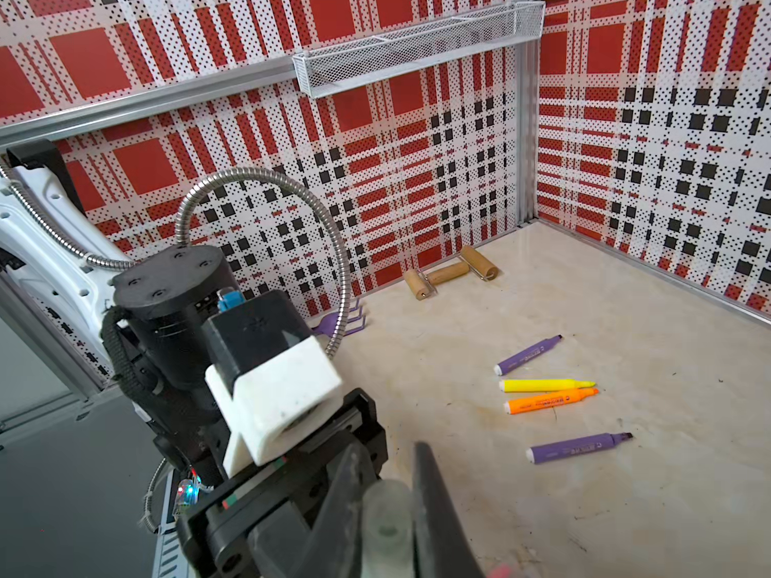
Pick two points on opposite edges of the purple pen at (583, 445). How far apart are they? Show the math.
True size ≈ 12.6 cm
Edges: (527, 456), (632, 436)
Apparent size = √((632 - 527)² + (456 - 436)²) = 107 px
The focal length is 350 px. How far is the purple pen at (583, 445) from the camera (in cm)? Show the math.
Distance from the camera = focal length · true size / apparent size = 350 · 12.6 / 107 = 41.2 cm
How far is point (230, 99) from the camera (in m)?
0.563
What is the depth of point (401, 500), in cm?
7.4
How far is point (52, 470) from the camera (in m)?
0.525
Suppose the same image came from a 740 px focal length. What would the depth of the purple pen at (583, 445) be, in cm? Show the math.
Distance from the camera = focal length · true size / apparent size = 740 · 12.6 / 107 = 87.1 cm
